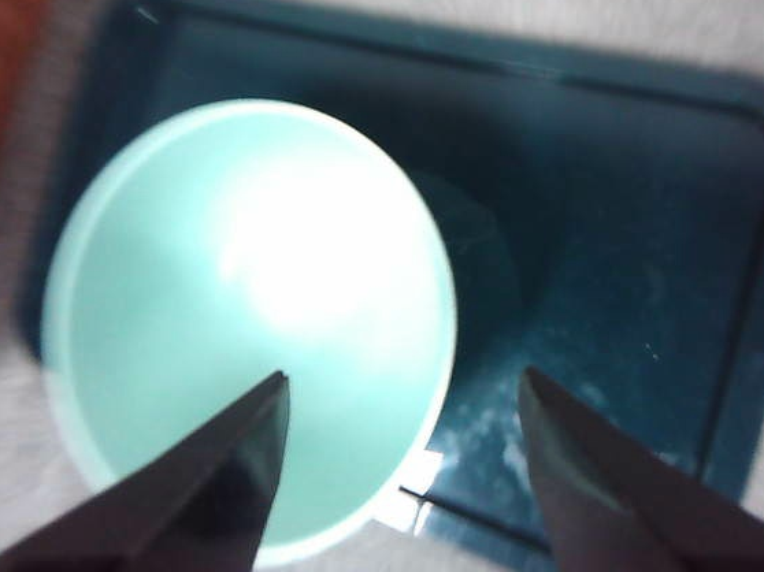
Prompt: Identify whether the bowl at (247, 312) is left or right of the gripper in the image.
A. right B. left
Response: B

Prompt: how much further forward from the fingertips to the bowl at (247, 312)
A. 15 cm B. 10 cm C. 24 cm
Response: B

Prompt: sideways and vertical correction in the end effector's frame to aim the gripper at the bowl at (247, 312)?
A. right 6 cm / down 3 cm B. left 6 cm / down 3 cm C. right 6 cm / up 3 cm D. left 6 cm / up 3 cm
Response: B

